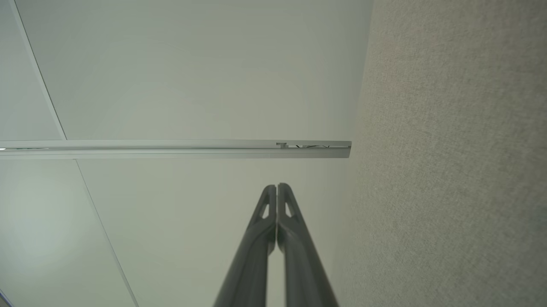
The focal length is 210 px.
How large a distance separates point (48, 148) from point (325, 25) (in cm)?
106.1

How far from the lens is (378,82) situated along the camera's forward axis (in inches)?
11.33

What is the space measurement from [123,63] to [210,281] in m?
0.979

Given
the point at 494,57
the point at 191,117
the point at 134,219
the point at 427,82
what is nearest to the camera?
the point at 494,57

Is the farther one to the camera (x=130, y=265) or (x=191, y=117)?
(x=130, y=265)

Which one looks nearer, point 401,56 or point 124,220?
point 401,56

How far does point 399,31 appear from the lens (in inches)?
9.29

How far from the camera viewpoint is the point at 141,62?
0.649m

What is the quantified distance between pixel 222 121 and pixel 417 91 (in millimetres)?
611

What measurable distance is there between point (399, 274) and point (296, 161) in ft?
1.877

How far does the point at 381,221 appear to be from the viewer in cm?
25.8

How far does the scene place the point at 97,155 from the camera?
0.765m

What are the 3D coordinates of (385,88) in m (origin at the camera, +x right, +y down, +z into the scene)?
(0.144, -0.105, 0.267)

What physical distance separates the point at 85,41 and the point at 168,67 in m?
0.267

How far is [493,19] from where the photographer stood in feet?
0.414

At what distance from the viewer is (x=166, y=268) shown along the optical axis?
100.5 centimetres

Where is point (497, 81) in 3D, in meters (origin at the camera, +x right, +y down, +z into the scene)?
(0.142, -0.056, 0.125)

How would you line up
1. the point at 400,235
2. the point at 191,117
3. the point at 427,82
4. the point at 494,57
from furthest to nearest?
the point at 191,117
the point at 400,235
the point at 427,82
the point at 494,57

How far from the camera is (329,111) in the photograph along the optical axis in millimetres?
694

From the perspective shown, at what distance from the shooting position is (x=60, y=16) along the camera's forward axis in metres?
0.594

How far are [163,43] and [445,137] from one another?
0.749 m

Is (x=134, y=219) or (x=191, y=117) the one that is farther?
(x=134, y=219)

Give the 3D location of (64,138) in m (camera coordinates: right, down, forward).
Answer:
(-0.769, -0.114, 0.749)
